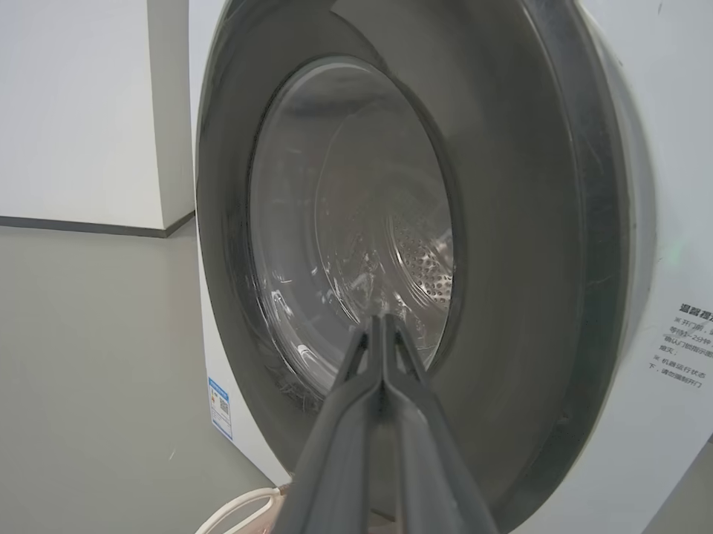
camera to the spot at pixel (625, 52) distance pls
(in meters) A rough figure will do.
0.21 m.
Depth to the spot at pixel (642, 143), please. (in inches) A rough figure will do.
8 in.
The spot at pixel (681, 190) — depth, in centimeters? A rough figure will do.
20 cm.
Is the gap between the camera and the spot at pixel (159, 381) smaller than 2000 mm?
Yep.
